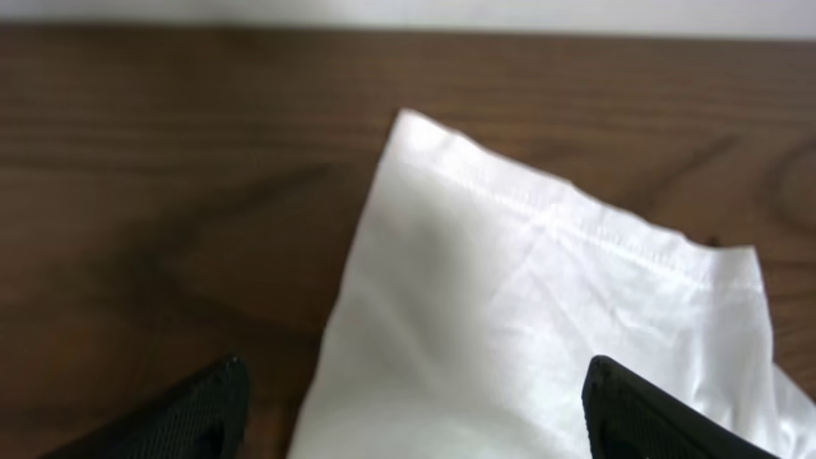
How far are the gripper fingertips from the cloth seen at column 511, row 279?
3.2 in
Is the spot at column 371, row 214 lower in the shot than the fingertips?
no
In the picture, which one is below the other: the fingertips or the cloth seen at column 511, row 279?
the fingertips
